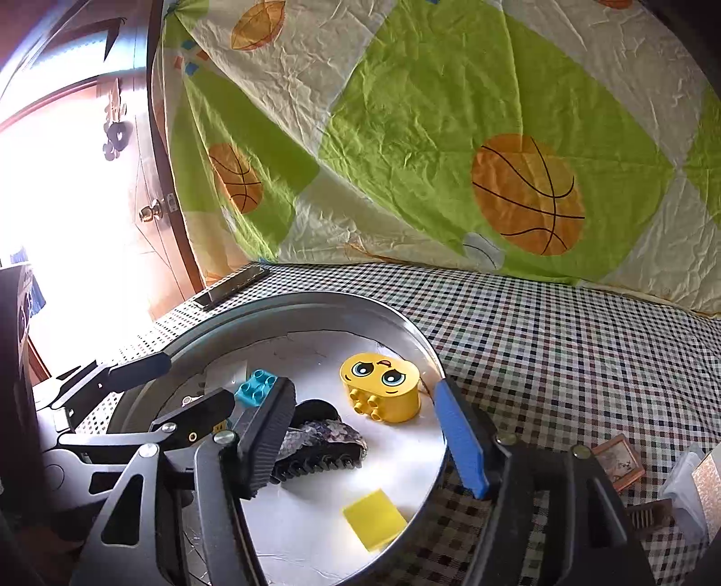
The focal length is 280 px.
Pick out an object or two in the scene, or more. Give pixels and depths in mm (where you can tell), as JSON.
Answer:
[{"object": "dark phone", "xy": [235, 284], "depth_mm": 499}, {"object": "plain yellow block", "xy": [374, 519], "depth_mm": 111}, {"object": "clear box", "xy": [685, 492]}, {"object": "teal brick", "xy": [257, 388], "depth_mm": 194}, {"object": "round metal tray", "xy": [271, 311], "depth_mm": 289}, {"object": "yellow face block", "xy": [383, 383], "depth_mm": 192}]

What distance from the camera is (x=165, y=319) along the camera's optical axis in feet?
1.436

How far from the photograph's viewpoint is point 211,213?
1.893ft

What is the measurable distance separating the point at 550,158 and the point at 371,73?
25.6 centimetres

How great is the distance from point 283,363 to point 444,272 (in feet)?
0.910

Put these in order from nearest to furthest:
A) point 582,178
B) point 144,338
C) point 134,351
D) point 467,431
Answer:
1. point 467,431
2. point 582,178
3. point 134,351
4. point 144,338

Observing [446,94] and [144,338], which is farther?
[144,338]

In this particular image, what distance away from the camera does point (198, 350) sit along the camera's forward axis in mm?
259

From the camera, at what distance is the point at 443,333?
0.294m

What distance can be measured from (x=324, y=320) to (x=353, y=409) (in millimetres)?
102

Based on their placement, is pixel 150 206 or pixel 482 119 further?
pixel 150 206

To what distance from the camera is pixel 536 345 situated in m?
0.250

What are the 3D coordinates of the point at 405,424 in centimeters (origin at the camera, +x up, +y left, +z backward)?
(-8.5, -3.1, -19.4)

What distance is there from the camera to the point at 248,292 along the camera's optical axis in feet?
1.542

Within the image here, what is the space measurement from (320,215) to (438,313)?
269 millimetres

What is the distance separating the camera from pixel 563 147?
0.733ft

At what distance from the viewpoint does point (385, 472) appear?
0.533ft

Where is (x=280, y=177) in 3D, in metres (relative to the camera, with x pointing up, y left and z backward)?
(0.239, 0.151, -0.441)
